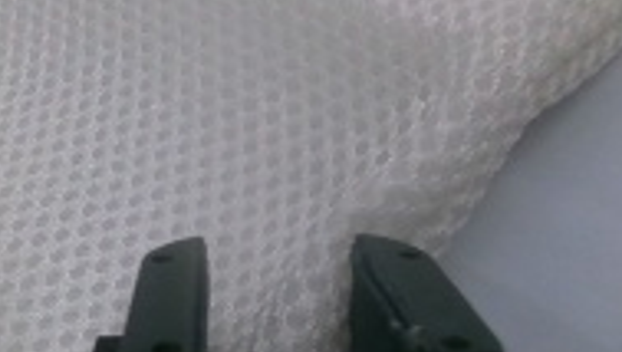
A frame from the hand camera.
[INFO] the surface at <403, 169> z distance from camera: 125 millimetres.
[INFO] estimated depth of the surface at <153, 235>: 126 millimetres.
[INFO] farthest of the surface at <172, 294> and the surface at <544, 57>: The surface at <544, 57>.
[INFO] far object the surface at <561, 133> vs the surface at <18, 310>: The surface at <561, 133>.
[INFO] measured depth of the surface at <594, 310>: 132 millimetres.
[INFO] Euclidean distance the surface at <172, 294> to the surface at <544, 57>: 95 millimetres.
